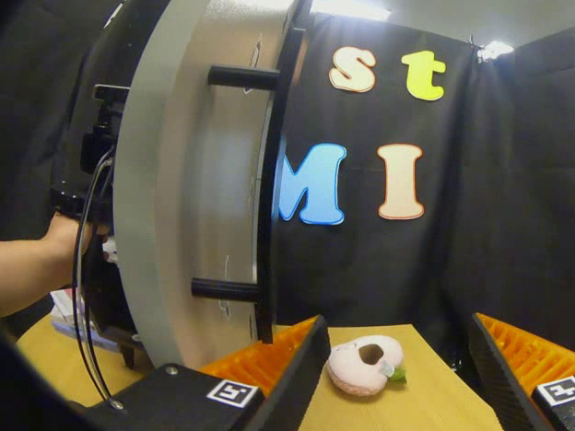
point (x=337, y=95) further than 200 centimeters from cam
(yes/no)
no
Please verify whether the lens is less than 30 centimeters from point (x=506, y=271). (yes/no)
no
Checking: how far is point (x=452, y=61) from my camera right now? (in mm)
Approximately 944 millimeters.
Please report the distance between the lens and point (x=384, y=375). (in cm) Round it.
49 centimeters or so.
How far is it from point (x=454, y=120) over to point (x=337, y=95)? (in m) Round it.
It's about 0.46 meters.
